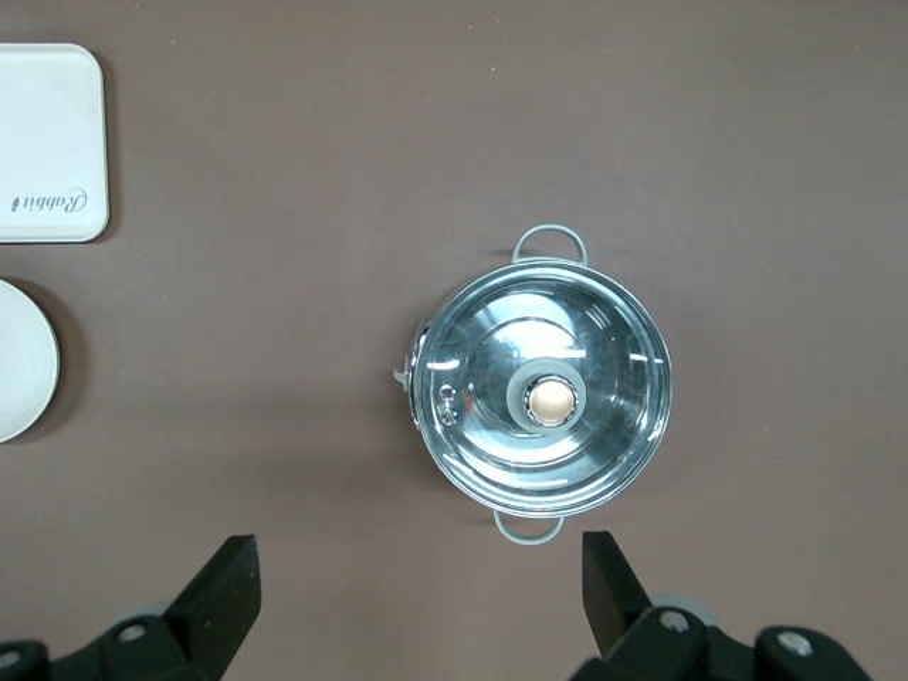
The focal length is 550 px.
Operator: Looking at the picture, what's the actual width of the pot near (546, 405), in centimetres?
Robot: 24.3 centimetres
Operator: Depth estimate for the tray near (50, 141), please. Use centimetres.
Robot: 62.2 centimetres
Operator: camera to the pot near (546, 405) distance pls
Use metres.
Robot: 0.460 metres
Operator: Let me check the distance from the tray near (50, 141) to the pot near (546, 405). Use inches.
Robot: 24.8 inches
